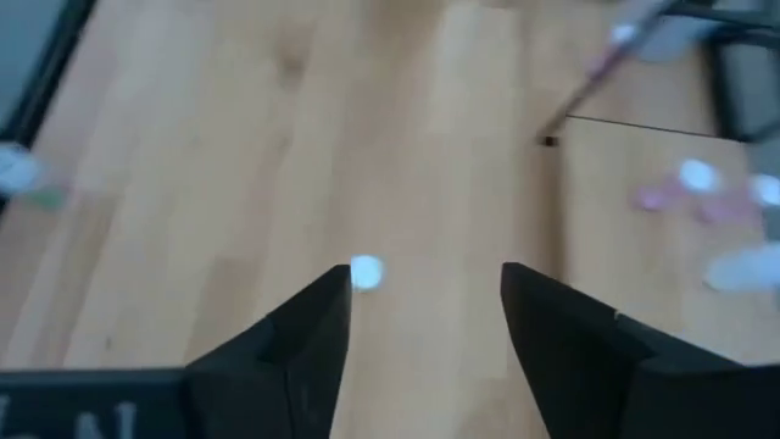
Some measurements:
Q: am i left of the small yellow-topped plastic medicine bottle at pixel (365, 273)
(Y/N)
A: N
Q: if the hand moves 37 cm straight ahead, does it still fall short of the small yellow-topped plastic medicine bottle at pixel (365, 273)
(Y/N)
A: N
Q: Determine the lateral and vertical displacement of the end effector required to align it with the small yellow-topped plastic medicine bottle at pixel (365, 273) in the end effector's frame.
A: left by 2.7 cm, down by 9.4 cm
